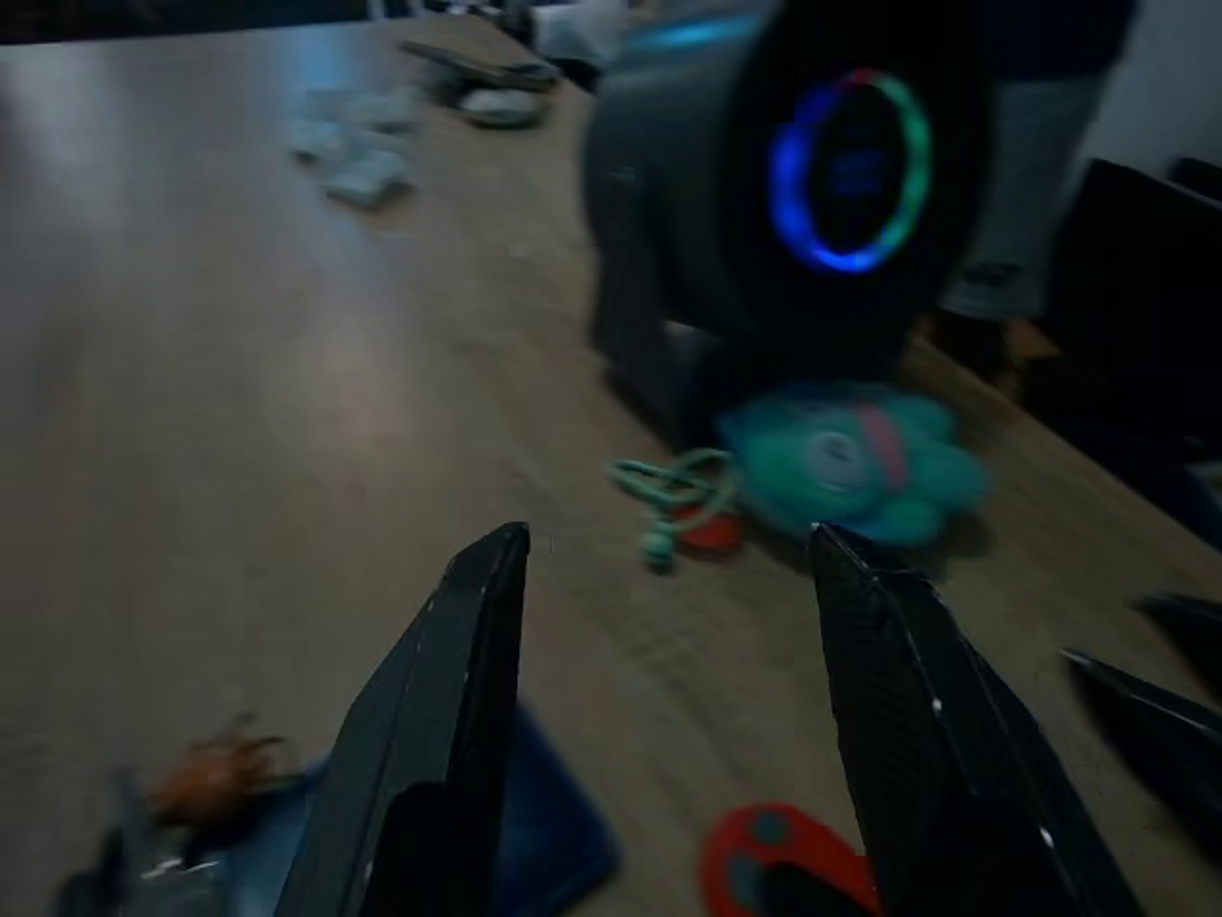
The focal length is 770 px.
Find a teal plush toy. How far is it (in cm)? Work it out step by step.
Pixel: (863, 459)
Edges: (739, 466), (980, 466)
Span in the image = 980 − 739 = 241 px
True span ≈ 9.2 cm
Depth = focal length × true span / span in the image = 770 × 9.2 / 241 = 29.4 cm
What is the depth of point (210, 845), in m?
0.195
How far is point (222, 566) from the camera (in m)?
0.273
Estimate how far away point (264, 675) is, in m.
0.241
